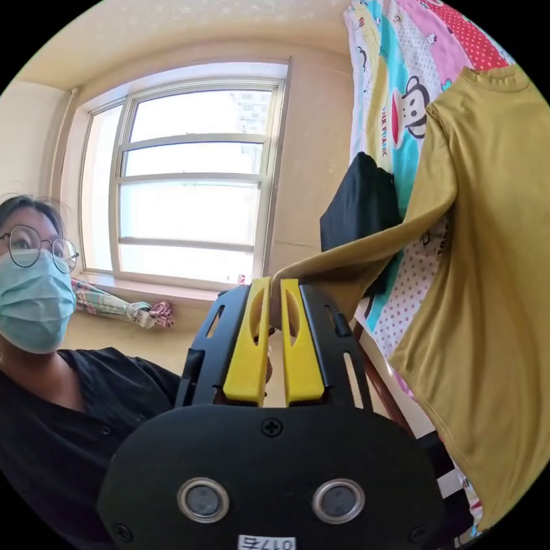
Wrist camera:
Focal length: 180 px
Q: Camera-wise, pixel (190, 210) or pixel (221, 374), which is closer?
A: Pixel (221, 374)
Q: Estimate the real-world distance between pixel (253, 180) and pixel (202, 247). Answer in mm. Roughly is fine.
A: About 552 mm
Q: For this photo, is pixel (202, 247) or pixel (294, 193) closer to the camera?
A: Pixel (294, 193)
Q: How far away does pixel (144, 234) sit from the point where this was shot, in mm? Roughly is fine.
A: About 1152 mm
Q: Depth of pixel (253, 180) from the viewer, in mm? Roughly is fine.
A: About 1056 mm
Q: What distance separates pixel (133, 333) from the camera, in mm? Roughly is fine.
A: About 1061 mm
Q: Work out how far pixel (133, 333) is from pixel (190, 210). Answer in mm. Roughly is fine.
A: About 977 mm
